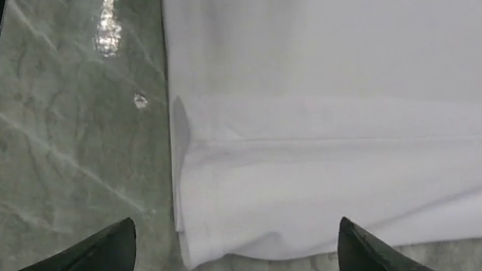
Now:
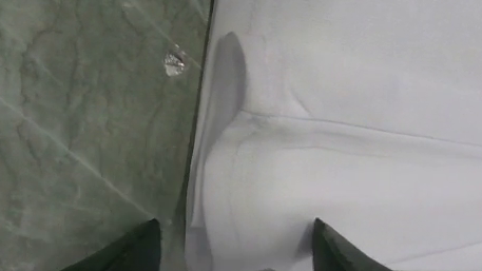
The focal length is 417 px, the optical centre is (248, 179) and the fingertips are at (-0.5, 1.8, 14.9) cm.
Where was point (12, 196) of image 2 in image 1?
[46, 203]
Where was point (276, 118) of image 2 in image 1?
[217, 143]
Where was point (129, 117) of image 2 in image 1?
[116, 139]
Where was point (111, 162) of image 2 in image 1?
[108, 172]
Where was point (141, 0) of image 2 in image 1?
[114, 64]
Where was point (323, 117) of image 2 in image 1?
[253, 137]
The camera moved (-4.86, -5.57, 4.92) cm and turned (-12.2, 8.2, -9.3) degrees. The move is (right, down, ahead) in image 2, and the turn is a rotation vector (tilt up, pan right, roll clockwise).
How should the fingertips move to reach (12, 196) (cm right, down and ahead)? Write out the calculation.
Same point in image 1: (46, 203)
Lens distortion: small
With the camera's turn undone = (46, 203) rotated by (12.2, -8.2, 9.3) degrees = (-33, 70)
Parallax in y = 70 − 196 = -126 px
Pixels from centre = 70 − 179 = -109 px
Depth = (focal length × move down − pixels from centre × move ahead) ÷ parallax = (417 × (-5.57) − (-109) × 4.92) ÷ (-126) = (-2322.69 − (-536.28)) ÷ (-126) = -1786.41 ÷ (-126) = 14.2 cm
Right of the camera = (x − centre x) × depth ÷ focal length = (12 − 248) × 14.2 ÷ 417 = -8.0 cm
Down from the camera = (y − centre y) × depth ÷ focal length = (196 − 179) × 14.2 ÷ 417 = 0.6 cm
Offset = (right, down, depth) − fingertips = (-8.0, 0.6, 14.2) − (-0.5, 1.8, 14.9) = (-7.5, -1.2, -0.7) cm
Between the fingers? no
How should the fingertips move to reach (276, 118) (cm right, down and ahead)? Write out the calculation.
Same point in image 1: (217, 143)
Lens distortion: small
With the camera's turn undone = (217, 143) rotated by (12.2, -8.2, 9.3) degrees = (167, 39)
Parallax in x = 167 − 276 = -109 px
Pixels from centre = 167 − 248 = -81 px
Depth = (focal length × move right − pixels from centre × move ahead) ÷ parallax = (417 × (-4.86) − (-81) × 4.92) ÷ (-109) = (-2026.62 − (-398.52)) ÷ (-109) = -1628.1 ÷ (-109) = 14.9 cm
Right of the camera = (x − centre x) × depth ÷ focal length = (276 − 248) × 14.9 ÷ 417 = 1.0 cm
Down from the camera = (y − centre y) × depth ÷ focal length = (118 − 179) × 14.9 ÷ 417 = -2.2 cm
Offset = (right, down, depth) − fingertips = (1.0, -2.2, 14.9) − (-0.5, 1.8, 14.9) = (1.5, -4.0, 0.0) cm
Between the fingers? no
